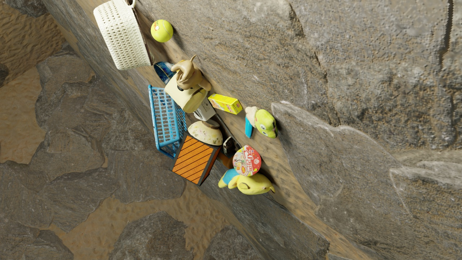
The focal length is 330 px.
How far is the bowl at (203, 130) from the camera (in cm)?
126.8
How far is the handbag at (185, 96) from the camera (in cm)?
112.5
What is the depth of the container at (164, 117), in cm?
139.0
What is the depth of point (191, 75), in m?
0.98
